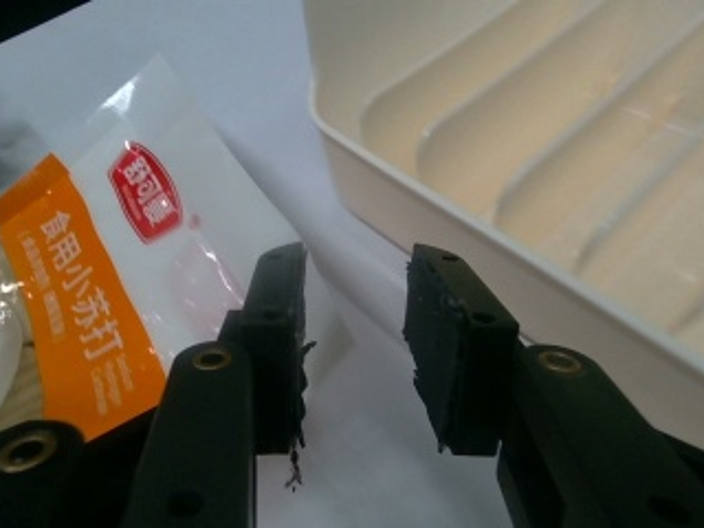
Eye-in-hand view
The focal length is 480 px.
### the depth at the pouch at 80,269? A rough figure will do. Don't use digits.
Seventeen centimetres.

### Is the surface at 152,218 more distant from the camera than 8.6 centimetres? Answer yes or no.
Yes.

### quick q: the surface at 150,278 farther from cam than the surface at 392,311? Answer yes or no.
No.

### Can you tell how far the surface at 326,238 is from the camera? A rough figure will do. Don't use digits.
Twenty-one centimetres.

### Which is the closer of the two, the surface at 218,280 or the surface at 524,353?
The surface at 524,353.

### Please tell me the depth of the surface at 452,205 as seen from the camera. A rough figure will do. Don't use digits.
Fourteen centimetres.

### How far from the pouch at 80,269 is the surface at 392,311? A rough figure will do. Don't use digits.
Twelve centimetres.

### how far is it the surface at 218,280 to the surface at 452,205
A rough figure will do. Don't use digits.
Eight centimetres.

